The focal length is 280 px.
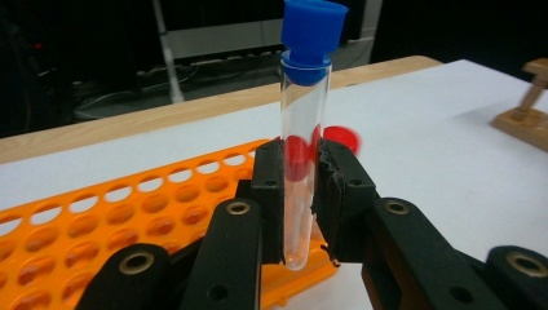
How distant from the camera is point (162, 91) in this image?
5.815 feet

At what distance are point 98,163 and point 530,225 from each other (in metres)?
0.420

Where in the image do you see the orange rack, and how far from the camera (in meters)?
(131, 220), 0.185 meters

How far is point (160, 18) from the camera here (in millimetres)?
1389

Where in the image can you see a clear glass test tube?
[304, 160]

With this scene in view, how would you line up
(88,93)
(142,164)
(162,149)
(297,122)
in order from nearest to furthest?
(297,122) < (142,164) < (162,149) < (88,93)

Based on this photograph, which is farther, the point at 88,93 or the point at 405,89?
the point at 88,93

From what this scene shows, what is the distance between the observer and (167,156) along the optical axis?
309mm

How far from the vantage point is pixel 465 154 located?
0.321 meters

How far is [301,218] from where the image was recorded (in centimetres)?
9.7

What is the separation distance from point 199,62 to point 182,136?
1909 mm

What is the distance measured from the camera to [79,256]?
16.6cm

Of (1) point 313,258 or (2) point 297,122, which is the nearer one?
(2) point 297,122

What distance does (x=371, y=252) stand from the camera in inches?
2.91

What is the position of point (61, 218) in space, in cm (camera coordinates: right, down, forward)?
(-14.1, 4.2, 18.5)

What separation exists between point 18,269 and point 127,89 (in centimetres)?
159.0

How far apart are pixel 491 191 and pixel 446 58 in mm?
1096

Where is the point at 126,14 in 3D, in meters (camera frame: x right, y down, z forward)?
(-0.890, -0.847, 1.673)

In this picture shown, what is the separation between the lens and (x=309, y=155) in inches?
3.25
